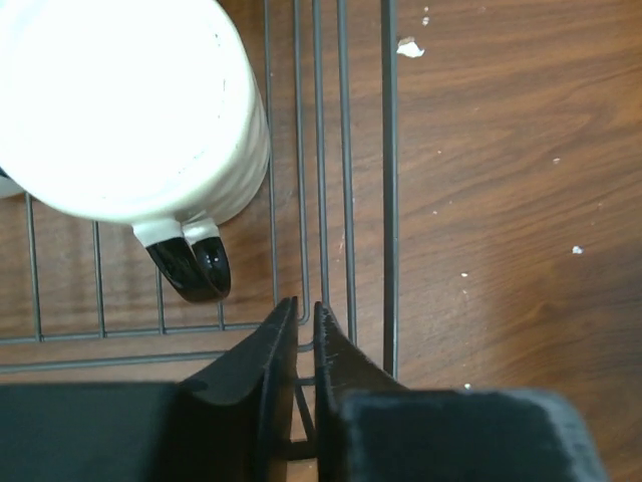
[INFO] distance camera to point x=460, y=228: 247 millimetres.
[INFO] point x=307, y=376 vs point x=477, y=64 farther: Point x=477, y=64.
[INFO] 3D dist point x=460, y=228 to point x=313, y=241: 94 millimetres.
